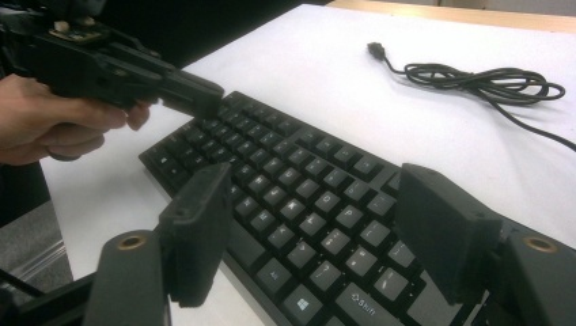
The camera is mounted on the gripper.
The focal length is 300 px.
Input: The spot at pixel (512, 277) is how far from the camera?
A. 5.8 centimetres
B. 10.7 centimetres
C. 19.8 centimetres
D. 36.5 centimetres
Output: A
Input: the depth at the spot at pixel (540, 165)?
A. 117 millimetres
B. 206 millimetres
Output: B
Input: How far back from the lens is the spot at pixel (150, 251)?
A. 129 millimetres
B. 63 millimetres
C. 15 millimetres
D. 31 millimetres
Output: B
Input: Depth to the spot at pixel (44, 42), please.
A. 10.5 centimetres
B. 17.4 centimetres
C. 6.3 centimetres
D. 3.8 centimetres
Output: B
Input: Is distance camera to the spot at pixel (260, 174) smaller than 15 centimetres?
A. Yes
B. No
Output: B
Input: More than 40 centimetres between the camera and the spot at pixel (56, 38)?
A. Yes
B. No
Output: B
